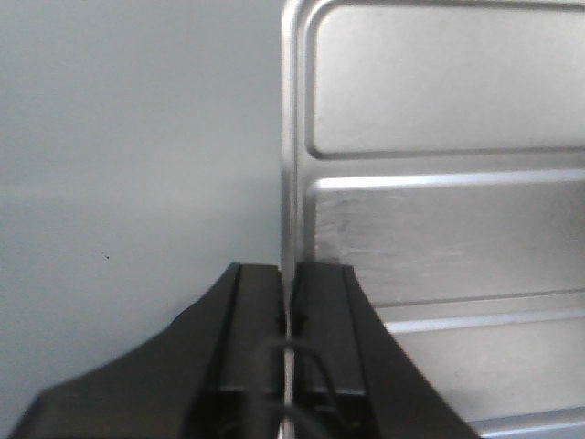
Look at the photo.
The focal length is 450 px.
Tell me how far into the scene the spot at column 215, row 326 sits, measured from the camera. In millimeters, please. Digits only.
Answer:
86
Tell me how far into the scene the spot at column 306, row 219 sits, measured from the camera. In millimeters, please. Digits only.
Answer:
123
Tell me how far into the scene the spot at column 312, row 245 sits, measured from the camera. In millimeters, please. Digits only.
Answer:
124
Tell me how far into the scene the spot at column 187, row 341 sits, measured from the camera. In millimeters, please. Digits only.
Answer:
80
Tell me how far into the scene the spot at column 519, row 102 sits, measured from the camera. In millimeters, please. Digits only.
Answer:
122
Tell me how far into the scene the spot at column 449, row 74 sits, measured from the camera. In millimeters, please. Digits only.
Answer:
120
